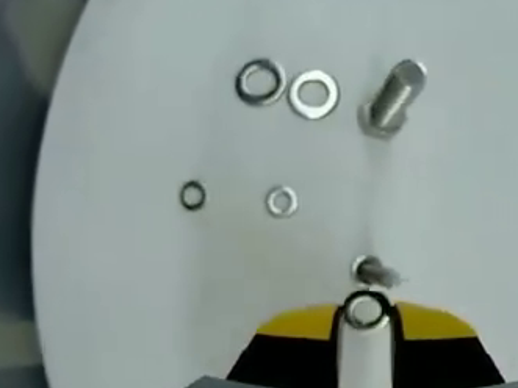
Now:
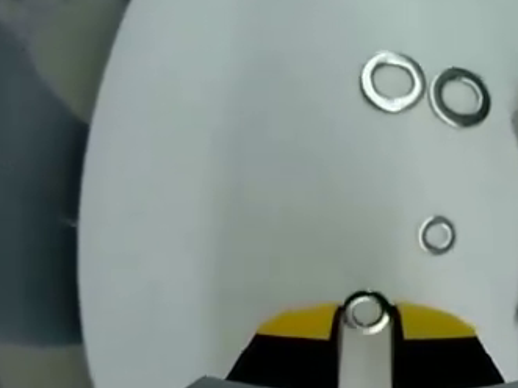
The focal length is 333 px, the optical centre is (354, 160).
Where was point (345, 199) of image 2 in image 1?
[215, 172]
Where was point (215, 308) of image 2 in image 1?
[125, 253]
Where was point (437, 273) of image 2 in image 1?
[282, 232]
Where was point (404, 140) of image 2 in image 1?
[263, 129]
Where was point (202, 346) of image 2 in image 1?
[115, 283]
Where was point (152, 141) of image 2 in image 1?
[90, 128]
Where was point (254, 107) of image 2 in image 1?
[160, 103]
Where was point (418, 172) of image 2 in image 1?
[271, 154]
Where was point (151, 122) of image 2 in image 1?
[90, 114]
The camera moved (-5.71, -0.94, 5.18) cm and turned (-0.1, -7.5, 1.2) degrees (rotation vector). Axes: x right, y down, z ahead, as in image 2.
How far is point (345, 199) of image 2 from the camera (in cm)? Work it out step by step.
In image 1: (215, 172)
Lens distortion: too large to triangulate
Depth by eye ≈ 15.8 cm
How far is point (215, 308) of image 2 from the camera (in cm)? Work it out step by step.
In image 1: (125, 253)
Lens distortion: too large to triangulate
Depth by eye ≈ 14.3 cm
